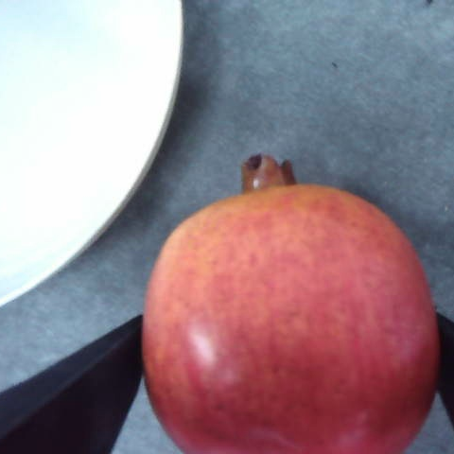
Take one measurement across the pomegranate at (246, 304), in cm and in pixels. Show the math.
Actual size ≈ 6.4 cm
Opposite edges: (146, 304), (432, 304)
Apparent size = 432 - 146 = 286 px
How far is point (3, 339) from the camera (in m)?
0.161
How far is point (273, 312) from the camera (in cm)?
8.0
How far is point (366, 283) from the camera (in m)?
0.085
